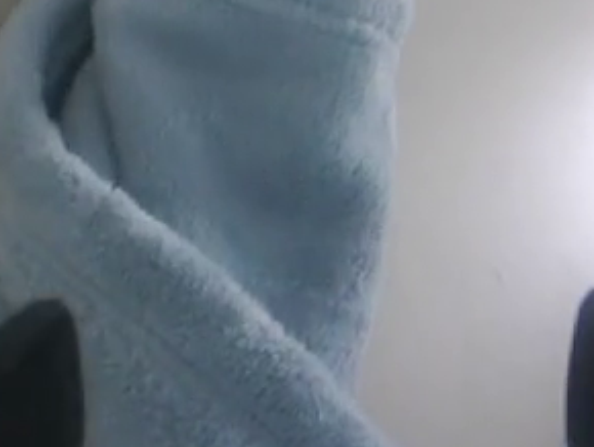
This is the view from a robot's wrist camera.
> Would the spot at pixel (226, 351) be farther from the viewpoint than the spot at pixel (519, 251)?
no
> Depth comparison between the spot at pixel (453, 318) and the spot at pixel (582, 11): which is farther? Reply in plain English.
Farther: the spot at pixel (582, 11)
> For this image, determine the depth of the spot at pixel (128, 119). Reply in plain English.
Estimated at 0.250m.
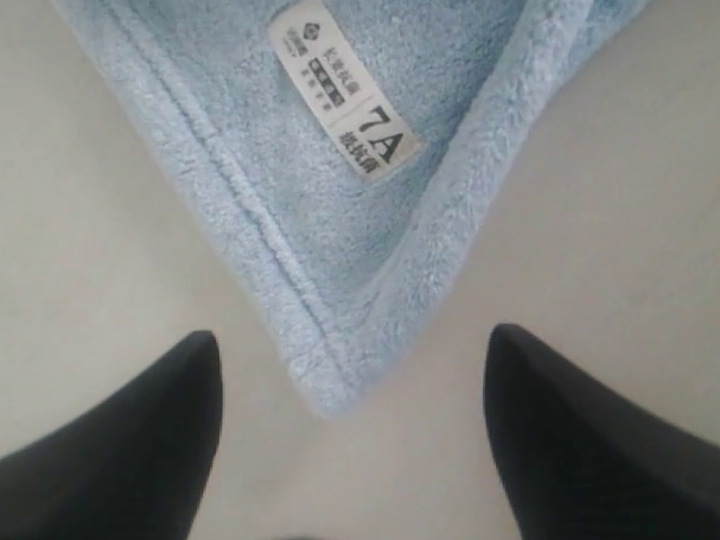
> Would the spot at pixel (708, 278) be farther from the viewpoint than the spot at pixel (1, 304)?
no
> Depth comparison between the spot at pixel (639, 419) and the spot at pixel (712, 234): which is farther? Reply in plain English.
Farther: the spot at pixel (712, 234)
> For this image, determine the depth of the spot at pixel (639, 442). Reply in plain English.
Estimated at 0.075m.
